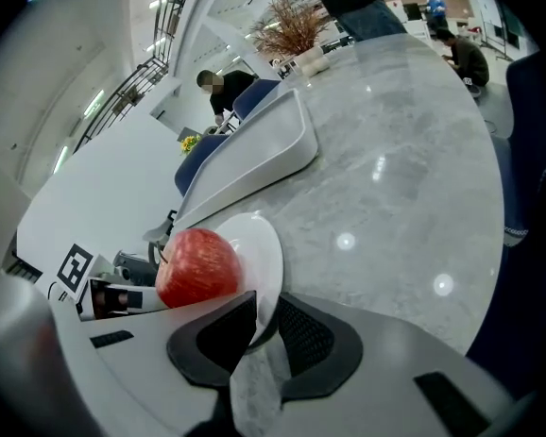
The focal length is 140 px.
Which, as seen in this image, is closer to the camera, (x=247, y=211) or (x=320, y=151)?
(x=320, y=151)

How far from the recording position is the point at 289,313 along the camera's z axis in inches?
3.37

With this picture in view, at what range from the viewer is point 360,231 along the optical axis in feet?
0.31

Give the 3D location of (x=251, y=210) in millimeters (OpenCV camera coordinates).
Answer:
(-29, -11, 190)

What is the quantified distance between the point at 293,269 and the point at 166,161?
3013 millimetres

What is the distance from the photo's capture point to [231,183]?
188 mm

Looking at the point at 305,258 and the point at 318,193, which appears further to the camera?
the point at 318,193

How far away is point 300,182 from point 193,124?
16.450 ft

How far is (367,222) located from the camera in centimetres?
9.3

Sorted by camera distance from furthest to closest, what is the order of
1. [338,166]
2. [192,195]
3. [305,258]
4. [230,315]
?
[192,195]
[338,166]
[305,258]
[230,315]

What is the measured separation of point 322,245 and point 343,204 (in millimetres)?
39

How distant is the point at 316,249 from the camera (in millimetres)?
109

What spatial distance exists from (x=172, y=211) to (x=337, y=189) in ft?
6.01

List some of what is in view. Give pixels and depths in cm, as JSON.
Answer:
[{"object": "plate", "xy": [266, 248], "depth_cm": 13.5}, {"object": "apple", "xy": [198, 267], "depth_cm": 11.3}]

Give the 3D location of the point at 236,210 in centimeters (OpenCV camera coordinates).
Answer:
(-5.6, -1.2, 21.4)

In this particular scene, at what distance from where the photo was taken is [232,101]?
120.9cm

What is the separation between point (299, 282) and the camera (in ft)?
0.34

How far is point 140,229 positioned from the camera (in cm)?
201.3
